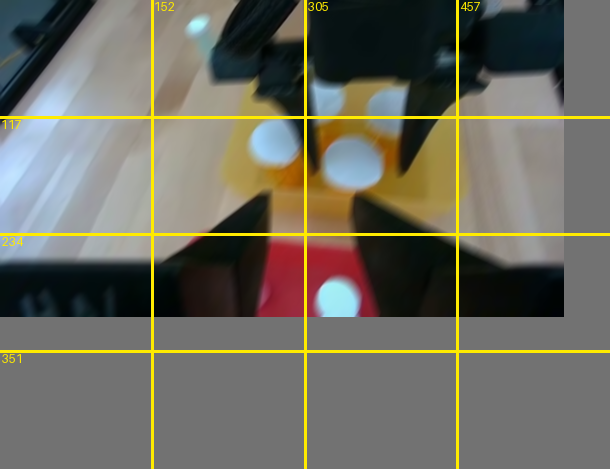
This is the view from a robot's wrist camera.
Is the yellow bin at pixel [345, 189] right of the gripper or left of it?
right

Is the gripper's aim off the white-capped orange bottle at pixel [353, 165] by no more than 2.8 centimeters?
no

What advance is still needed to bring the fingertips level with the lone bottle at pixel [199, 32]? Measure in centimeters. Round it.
29

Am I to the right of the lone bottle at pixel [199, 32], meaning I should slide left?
yes

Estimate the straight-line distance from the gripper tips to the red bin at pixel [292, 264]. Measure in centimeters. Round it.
16

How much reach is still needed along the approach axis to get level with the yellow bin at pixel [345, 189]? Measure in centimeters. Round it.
10

